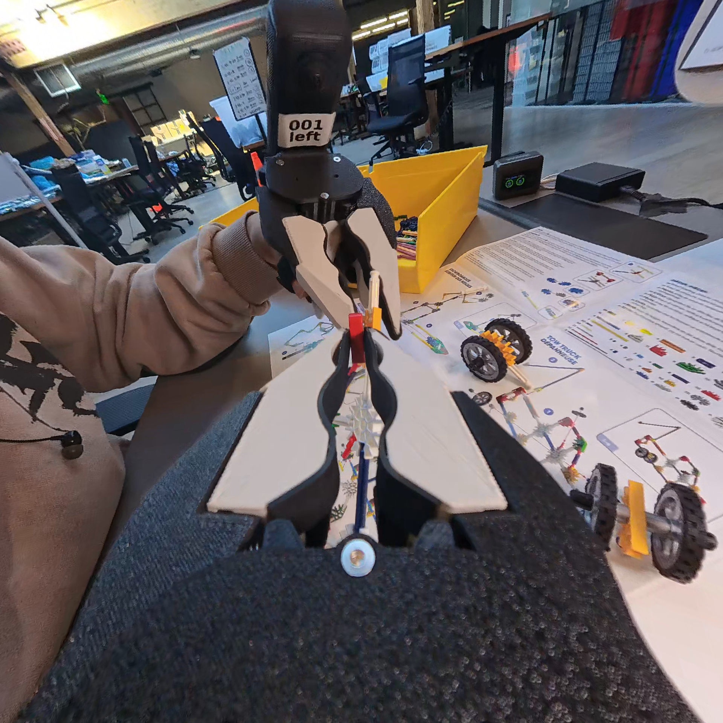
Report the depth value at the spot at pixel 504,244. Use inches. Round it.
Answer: approximately 17 inches
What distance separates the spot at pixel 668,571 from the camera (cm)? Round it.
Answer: approximately 14 centimeters
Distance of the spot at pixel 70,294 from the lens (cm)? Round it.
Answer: approximately 30 centimeters
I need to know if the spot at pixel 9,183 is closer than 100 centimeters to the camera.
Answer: no
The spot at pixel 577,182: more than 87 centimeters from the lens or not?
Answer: no
